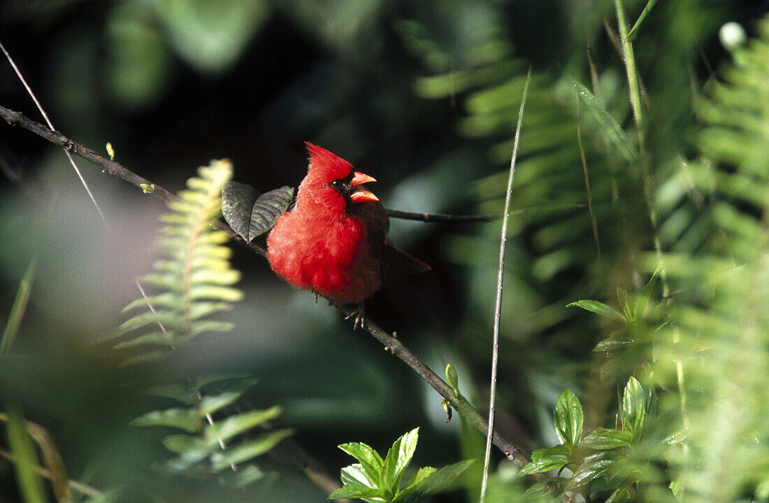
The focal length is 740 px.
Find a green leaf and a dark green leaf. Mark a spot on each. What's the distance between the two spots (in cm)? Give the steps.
Green leaf: pixel (605, 122), depth ≈ 59.9 cm
Dark green leaf: pixel (253, 208), depth ≈ 67.2 cm
Gap in the image plane ≈ 30.6 cm
Depth gap = 67.2 - 59.9 = 7.3 cm
Total distance = √(gap in the image plane² + depth gap²) = √(30.6² + 7.3²) = 31.5 cm
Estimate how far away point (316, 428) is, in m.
0.854
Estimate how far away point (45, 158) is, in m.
0.774
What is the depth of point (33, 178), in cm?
76.8
